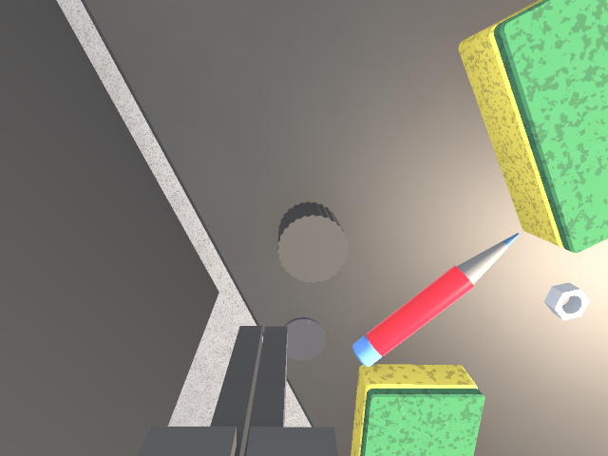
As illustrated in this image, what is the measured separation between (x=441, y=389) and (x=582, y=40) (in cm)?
15.9

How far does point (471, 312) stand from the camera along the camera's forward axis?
0.200 m

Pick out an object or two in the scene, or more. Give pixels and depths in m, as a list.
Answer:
- cap (312,242): 0.155 m
- marker (427,305): 0.183 m
- coin (304,338): 0.196 m
- nut (572,304): 0.198 m
- sponge (416,411): 0.183 m

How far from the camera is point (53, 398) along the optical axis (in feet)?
1.506

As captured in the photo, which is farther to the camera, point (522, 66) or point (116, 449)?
point (116, 449)

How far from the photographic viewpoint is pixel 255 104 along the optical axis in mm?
166

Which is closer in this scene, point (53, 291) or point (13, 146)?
point (53, 291)

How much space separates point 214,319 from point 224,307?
5.5cm

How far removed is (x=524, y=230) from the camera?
185 mm

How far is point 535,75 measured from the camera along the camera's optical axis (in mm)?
135

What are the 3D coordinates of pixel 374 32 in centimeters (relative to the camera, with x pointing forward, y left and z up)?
(16.1, -3.0, 8.4)

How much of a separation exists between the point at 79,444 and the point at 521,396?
50.7 centimetres

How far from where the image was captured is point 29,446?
1.334ft

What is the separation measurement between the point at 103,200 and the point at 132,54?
68.0cm

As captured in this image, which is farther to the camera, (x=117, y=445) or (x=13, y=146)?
(x=13, y=146)

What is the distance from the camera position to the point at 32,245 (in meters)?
0.529

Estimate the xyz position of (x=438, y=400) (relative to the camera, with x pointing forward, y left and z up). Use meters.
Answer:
(0.182, -0.065, -0.084)

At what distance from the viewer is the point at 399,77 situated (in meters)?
0.166
